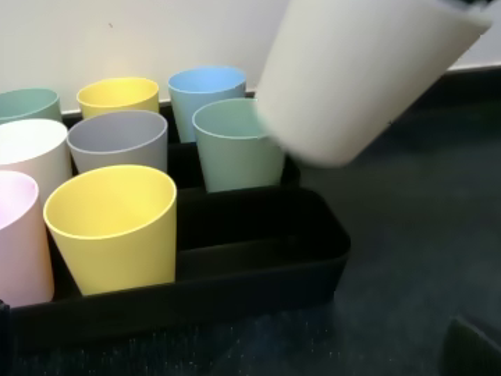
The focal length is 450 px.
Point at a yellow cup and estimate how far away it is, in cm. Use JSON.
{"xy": [109, 210], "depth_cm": 28.7}
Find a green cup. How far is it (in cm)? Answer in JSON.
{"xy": [242, 159], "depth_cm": 32.7}
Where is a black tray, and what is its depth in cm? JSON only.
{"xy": [260, 237], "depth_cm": 35.1}
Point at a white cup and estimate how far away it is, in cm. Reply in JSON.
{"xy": [372, 38], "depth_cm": 15.4}
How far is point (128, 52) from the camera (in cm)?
46.2
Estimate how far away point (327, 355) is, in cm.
26.1
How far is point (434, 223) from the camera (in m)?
0.36
